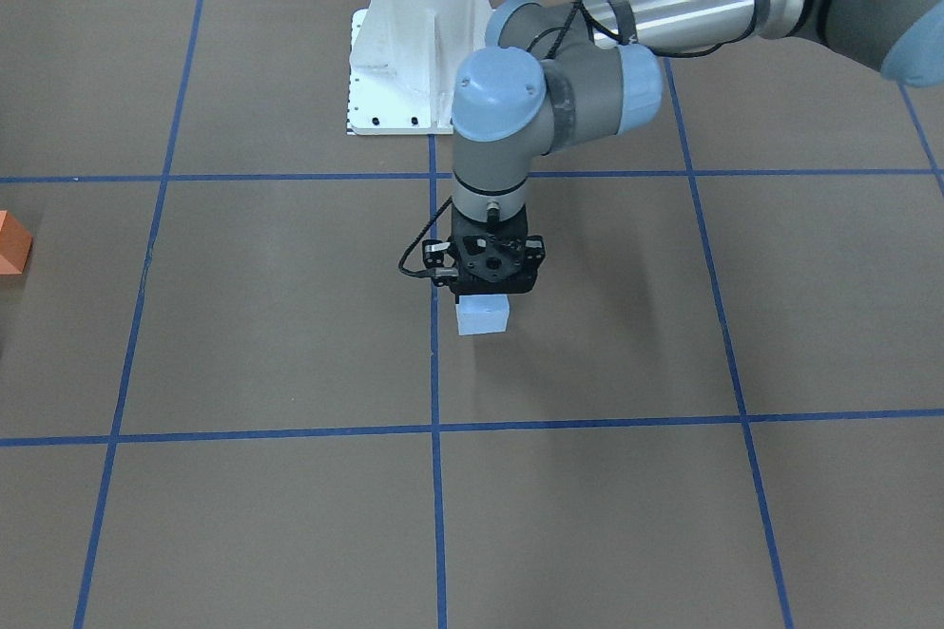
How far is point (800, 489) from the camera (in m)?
0.821
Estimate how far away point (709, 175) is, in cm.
102.1
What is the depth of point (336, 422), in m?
0.831
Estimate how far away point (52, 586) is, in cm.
73.4
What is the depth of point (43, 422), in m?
0.812
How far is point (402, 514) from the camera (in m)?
0.788
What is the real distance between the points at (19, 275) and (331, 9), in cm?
65.4
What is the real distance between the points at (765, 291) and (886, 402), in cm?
21.4
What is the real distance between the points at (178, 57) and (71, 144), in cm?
22.3
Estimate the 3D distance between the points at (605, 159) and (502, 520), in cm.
57.8
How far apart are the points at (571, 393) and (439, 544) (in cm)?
25.6
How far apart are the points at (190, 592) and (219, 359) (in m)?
0.285
